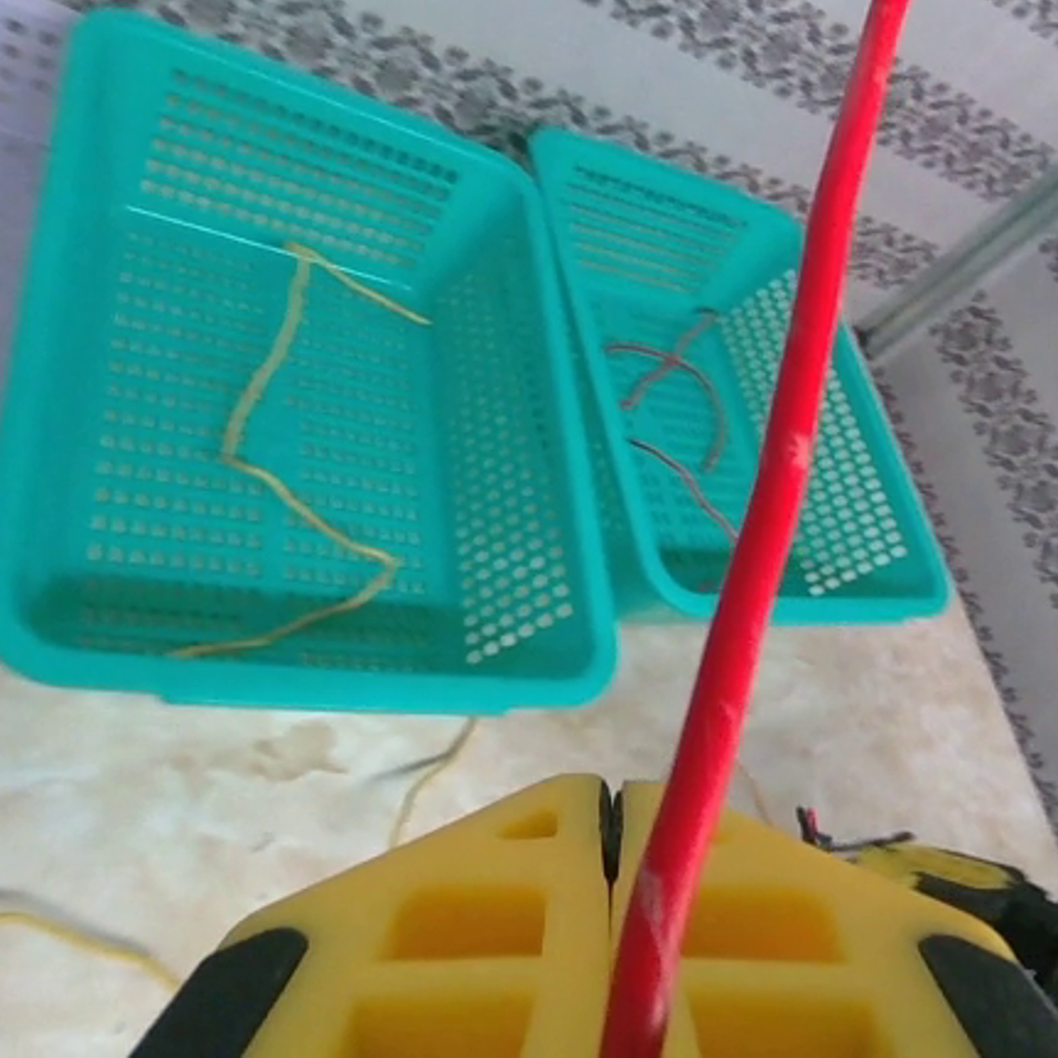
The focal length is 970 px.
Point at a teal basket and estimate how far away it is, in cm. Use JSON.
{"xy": [126, 548], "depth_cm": 44.9}
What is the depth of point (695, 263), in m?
0.776
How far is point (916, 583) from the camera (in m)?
0.648
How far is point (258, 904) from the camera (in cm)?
41.1
